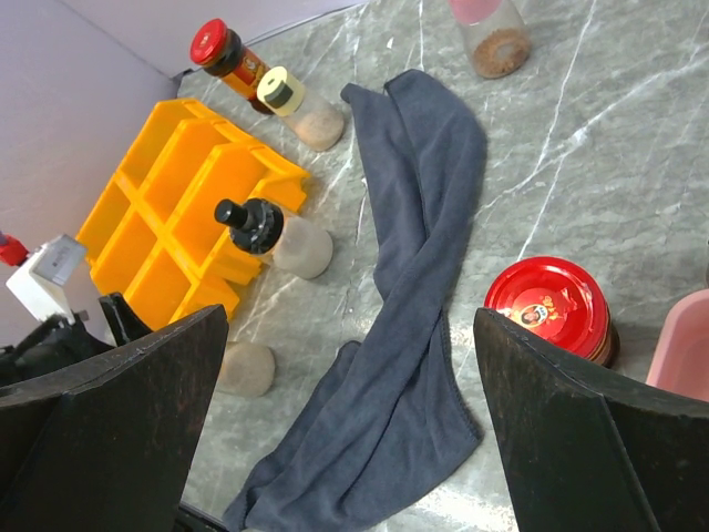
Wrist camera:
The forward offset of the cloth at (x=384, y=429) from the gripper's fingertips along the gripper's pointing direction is 6 centimeters.
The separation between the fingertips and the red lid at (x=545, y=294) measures 14 centimeters.
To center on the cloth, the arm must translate right.
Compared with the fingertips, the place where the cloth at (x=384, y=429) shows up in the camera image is lower.
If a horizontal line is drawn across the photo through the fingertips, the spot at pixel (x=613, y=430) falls below it.
